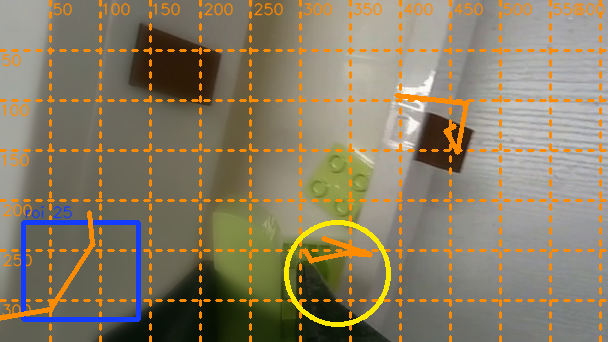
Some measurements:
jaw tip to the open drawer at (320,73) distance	6.0 in
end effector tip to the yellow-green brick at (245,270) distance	0.5 in
